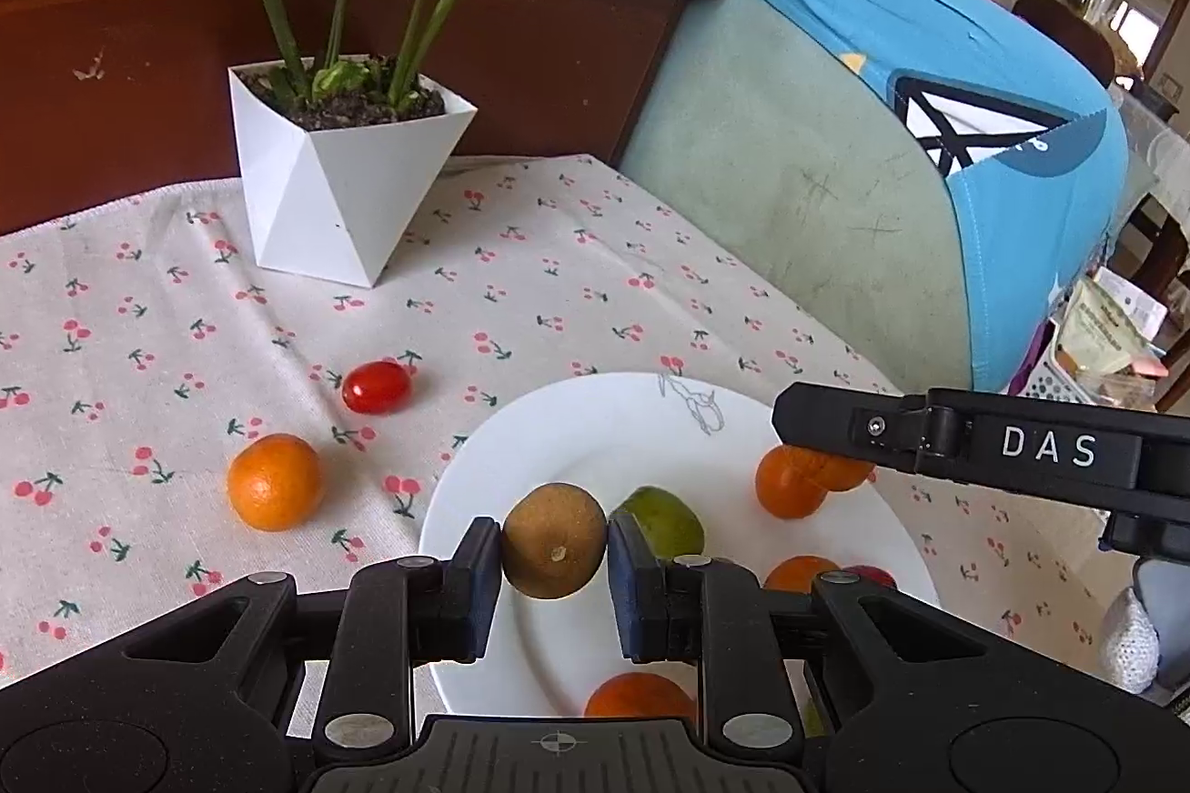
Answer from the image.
Q: After mirroring the image top-to-bottom, is the cherry tomato near (377, 386) on the right or left side?
A: left
Q: Suppose the image is cut in two down the middle and only the right piece is saved. Is the cherry tomato near (377, 386) in the saved piece?
A: no
Q: For an observer way out past the cherry tomato near (377, 386) and the brown fruit near (555, 537), facing the camera, which would be the foreground object, the cherry tomato near (377, 386) or the brown fruit near (555, 537)?
A: the cherry tomato
Q: If you convert top-origin pixel y to y-up coordinates using y' = height - y, which has the smaller y', the cherry tomato near (377, 386) or the brown fruit near (555, 537)?
A: the brown fruit
